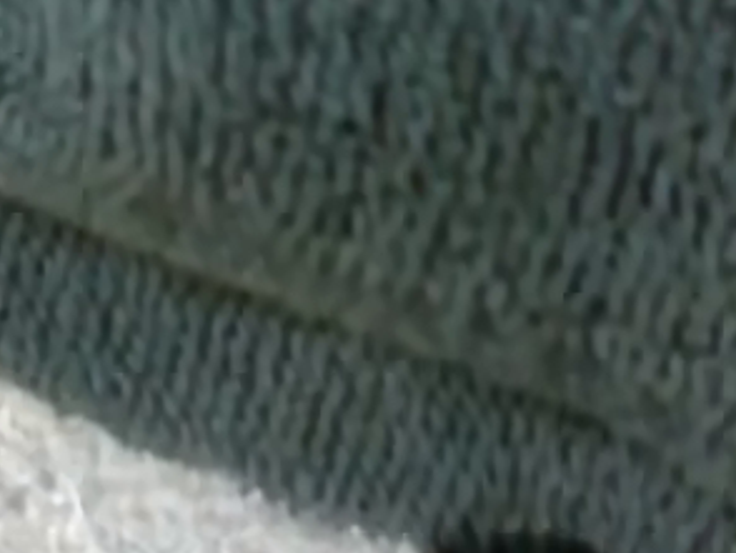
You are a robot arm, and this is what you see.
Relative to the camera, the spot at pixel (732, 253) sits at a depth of 108 millimetres.
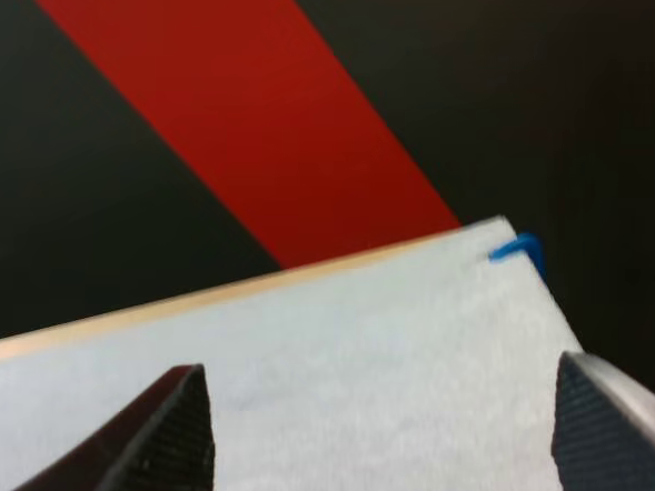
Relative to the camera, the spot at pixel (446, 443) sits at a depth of 490 millimetres.
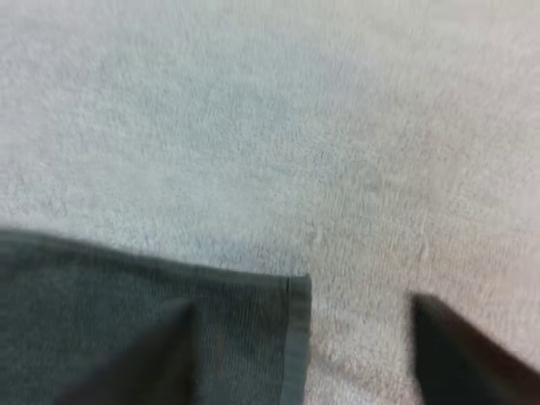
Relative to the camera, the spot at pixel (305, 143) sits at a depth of 336 millimetres.
